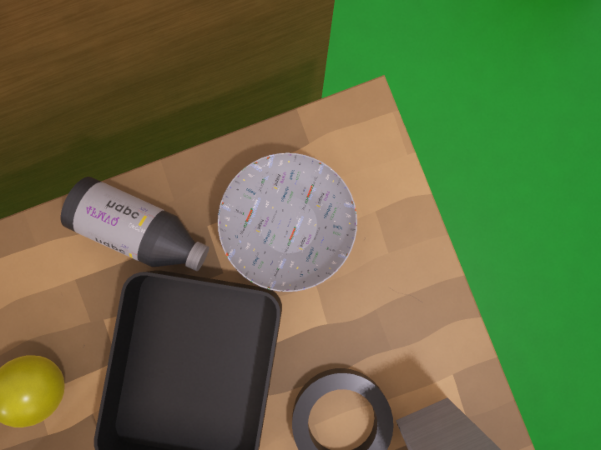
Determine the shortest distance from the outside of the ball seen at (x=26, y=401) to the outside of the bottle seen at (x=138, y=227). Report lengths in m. 0.138
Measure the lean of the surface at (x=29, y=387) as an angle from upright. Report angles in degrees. 53
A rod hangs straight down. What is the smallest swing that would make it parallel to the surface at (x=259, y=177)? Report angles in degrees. 37
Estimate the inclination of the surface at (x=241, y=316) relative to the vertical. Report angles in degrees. 90
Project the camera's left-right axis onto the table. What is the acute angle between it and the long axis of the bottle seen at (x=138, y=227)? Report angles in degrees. 24
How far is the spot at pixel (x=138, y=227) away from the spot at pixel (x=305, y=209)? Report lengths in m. 0.185
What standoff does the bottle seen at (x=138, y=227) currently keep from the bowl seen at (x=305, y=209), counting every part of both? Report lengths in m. 0.024
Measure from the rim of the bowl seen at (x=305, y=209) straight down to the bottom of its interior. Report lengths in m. 0.054
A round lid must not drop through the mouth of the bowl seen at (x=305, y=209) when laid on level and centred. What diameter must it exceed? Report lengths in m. 0.144
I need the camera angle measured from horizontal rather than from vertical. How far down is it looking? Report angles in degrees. 87
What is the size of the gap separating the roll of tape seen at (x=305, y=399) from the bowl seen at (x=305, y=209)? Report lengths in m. 0.104
